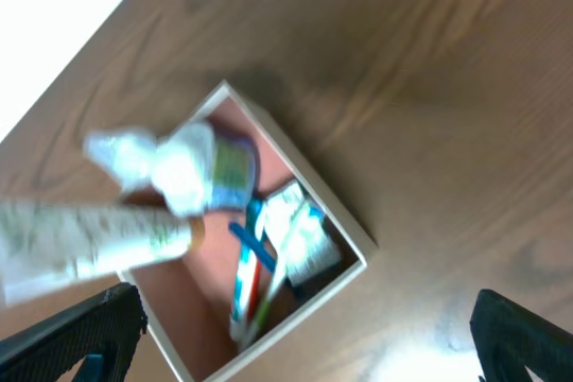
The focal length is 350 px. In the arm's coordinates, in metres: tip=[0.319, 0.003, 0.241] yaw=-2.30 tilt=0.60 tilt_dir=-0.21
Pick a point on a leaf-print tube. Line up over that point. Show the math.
Leaf-print tube: pixel (42, 247)
Where the gripper would land: (386, 246)
Gap right in the image ≈ -0.209 m
Gap up in the image ≈ 0.005 m
Image right, in the arm's axes = (cos(yaw), sin(yaw)) = (cos(-2.30), sin(-2.30)) = (-0.666, -0.746)
Image up, in the arm's axes = (-sin(yaw), cos(yaw)) = (0.746, -0.666)
Move = gap right × image right + gap up × image up = -0.209 × (-0.666, -0.746) + 0.005 × (0.746, -0.666) = (0.143, 0.153) m
Target = tip + move = (0.319, 0.003) + (0.143, 0.153) = (0.462, 0.156) m
Distance to move = √(0.143² + 0.153²) = 0.209 m
Lined up to begin with (within 0.02 m)? 0.209 ≥ 0.02, so no
